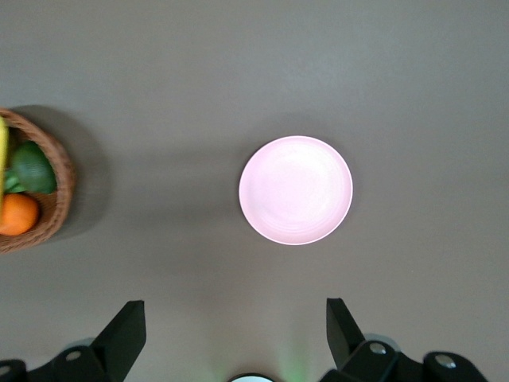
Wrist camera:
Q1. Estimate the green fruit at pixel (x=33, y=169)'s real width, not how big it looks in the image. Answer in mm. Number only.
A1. 54

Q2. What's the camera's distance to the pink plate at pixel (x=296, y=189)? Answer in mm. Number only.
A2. 555

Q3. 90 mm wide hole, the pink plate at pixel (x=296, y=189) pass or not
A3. no

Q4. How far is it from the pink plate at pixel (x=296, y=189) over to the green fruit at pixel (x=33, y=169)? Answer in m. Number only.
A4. 0.434

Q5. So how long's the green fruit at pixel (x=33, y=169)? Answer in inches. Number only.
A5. 3.3

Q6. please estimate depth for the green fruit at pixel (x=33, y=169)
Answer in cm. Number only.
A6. 48.5

